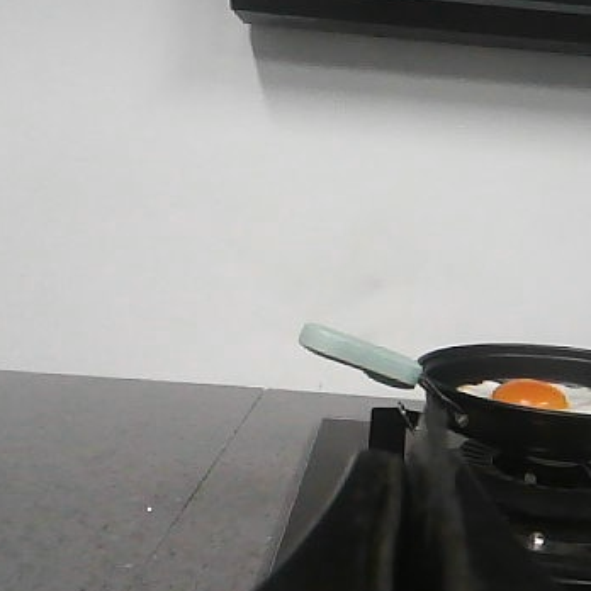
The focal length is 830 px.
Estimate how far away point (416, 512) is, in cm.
11.4
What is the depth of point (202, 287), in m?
0.740
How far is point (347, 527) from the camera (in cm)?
9.9
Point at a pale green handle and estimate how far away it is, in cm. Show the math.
Location: (359, 352)
Endpoints: (301, 333), (418, 379)
Apparent size = √((418 − 301)² + (379 − 333)²) = 126 px
True size ≈ 6.2 cm
Distance from the camera = focal length × true size ÷ apparent size = 830 × 6.2 ÷ 126 = 40.8 cm
